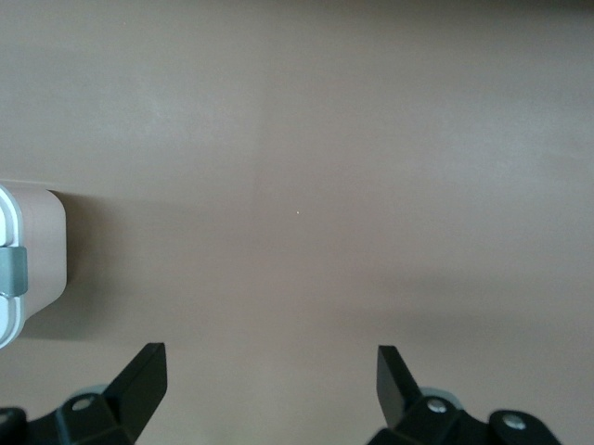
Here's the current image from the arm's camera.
Distance of pixel [471, 31] from camera < 100 cm? Reply YES or NO.
YES.
the clip at [12, 271] further than 90 cm from cam
Reply YES or NO.
NO.
Report the depth value at pixel [44, 128]. Tell me briefly.
Around 57.6 cm.
How far is pixel [58, 217] from where the picture was taken? Tell me briefly.
Approximately 55.7 cm.
